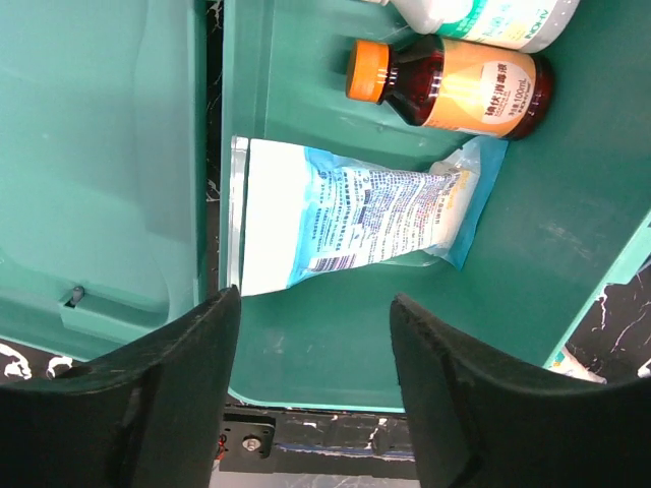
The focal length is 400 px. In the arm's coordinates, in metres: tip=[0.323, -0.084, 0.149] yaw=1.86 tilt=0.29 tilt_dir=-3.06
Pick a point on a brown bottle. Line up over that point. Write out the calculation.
Brown bottle: at (444, 83)
Spot straight below the gripper: (307, 214)
Gap right in the image ≈ 0.066 m
Gap up in the image ≈ 0.060 m
Image right, in the arm's axes = (cos(yaw), sin(yaw)) = (cos(1.86), sin(1.86)) = (-0.285, 0.958)
Image up, in the arm's axes = (-sin(yaw), cos(yaw)) = (-0.958, -0.285)
Move = gap right · image right + gap up · image up = 0.066 · (-0.285, 0.958) + 0.060 · (-0.958, -0.285) = (-0.076, 0.046) m
Goal = tip + move = (0.323, -0.084) + (-0.076, 0.046) = (0.247, -0.038) m
Length of the move = √((-0.076)² + 0.046²) = 0.089 m
Lined up already (within 0.02 m)? 0.089 ≥ 0.02, so no
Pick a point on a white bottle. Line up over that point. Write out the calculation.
White bottle: at (525, 25)
Spot straight below the gripper: (307, 214)
Gap right in the image ≈ 0.100 m
Gap up in the image ≈ 0.083 m
Image right, in the arm's axes = (cos(yaw), sin(yaw)) = (cos(1.86), sin(1.86)) = (-0.285, 0.958)
Image up, in the arm's axes = (-sin(yaw), cos(yaw)) = (-0.958, -0.285)
Move = gap right · image right + gap up · image up = 0.100 · (-0.285, 0.958) + 0.083 · (-0.958, -0.285) = (-0.108, 0.072) m
Goal = tip + move = (0.323, -0.084) + (-0.108, 0.072) = (0.215, -0.012) m
Length of the move = √((-0.108)² + 0.072²) = 0.130 m
Lined up already (within 0.02 m)? 0.130 ≥ 0.02, so no
